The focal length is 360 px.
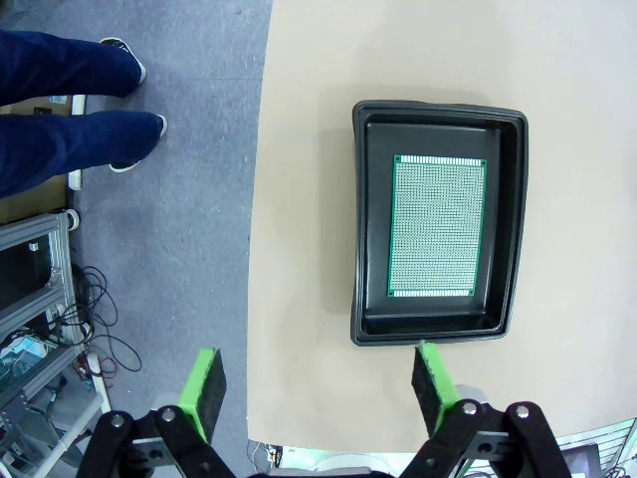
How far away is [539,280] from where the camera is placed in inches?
11.67

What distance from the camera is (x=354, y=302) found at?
27.2cm

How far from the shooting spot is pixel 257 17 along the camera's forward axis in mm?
1025

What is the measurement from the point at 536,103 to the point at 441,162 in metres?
0.109

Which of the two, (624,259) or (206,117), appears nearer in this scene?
(624,259)

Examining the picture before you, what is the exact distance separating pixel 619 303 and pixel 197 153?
119.7 centimetres

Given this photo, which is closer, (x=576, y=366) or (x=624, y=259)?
(x=624, y=259)

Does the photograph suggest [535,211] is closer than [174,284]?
Yes

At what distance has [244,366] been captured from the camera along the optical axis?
1.354 m

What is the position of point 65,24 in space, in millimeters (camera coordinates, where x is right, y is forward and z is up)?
(-1063, 1016, 916)

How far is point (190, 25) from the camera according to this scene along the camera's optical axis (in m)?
1.033

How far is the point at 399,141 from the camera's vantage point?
10.59 inches

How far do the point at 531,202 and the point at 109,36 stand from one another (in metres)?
1.452

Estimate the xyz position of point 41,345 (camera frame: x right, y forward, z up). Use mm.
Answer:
(-1247, 1218, -455)

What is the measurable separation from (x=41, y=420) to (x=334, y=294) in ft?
6.169

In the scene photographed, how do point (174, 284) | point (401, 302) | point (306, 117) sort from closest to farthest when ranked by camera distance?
1. point (306, 117)
2. point (401, 302)
3. point (174, 284)

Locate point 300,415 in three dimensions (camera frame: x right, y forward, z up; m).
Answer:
(-0.020, 0.343, -0.178)

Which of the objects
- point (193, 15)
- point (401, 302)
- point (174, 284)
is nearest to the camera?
point (401, 302)

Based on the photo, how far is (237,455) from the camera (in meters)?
1.509

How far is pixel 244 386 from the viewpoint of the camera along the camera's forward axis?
4.521ft

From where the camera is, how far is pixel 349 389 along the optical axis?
0.332m

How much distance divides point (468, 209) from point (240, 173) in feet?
3.231

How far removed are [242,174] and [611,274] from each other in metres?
1.073
